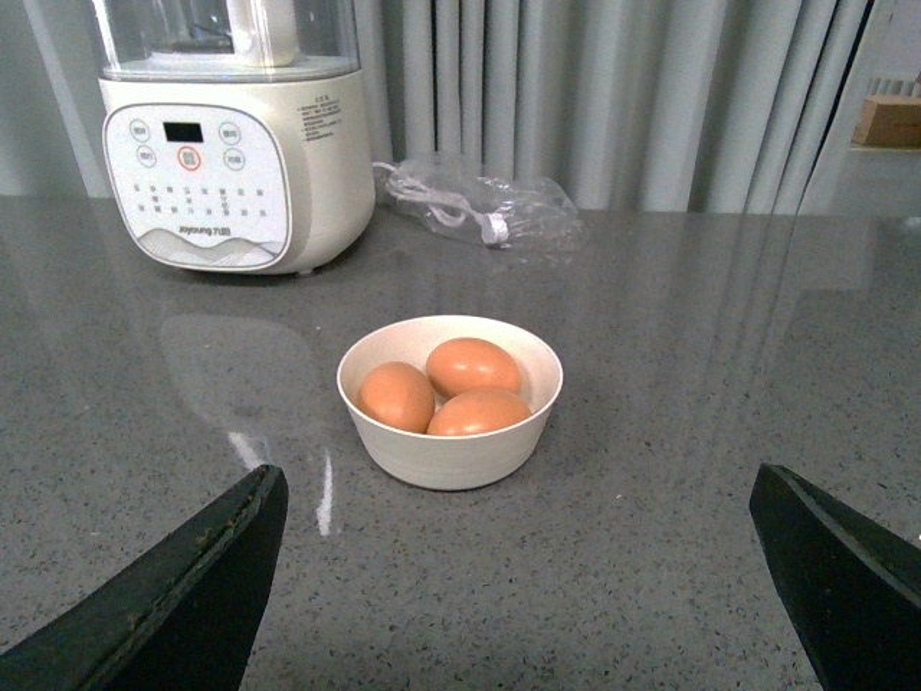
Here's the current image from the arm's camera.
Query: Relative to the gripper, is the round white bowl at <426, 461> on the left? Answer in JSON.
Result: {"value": true}
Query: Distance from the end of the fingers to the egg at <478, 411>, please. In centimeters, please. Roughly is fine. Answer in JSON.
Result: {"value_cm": 18}
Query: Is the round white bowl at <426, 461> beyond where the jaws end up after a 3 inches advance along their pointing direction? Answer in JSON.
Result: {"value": true}
